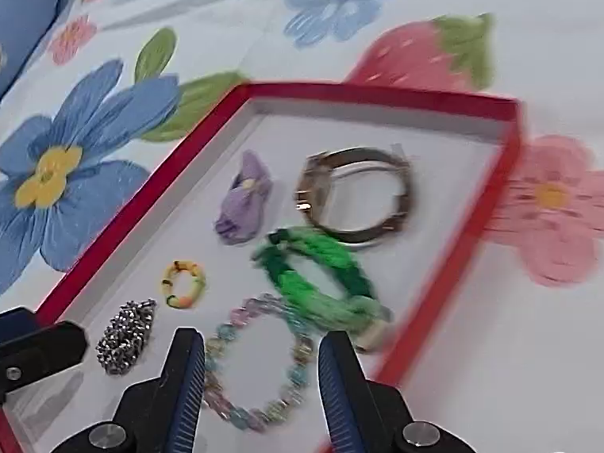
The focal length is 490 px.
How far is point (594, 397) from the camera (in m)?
0.14
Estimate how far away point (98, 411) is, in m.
0.25
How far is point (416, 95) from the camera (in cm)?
25.1
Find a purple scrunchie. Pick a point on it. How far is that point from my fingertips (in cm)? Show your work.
Where the fingertips would meet: at (257, 351), depth ≈ 12.9 cm
Purple scrunchie: at (240, 218), depth ≈ 27.5 cm
Ahead = object depth - fingertip depth = 27.5 - 12.9 = 14.6 cm
Right of the fingertips ≈ -0.8 cm
Down from the fingertips ≈ -3.6 cm
Straight-line distance = √(ahead² + right² + down²) = √(14.6² + (-0.8)² + (-3.6)²) = 15.1 cm
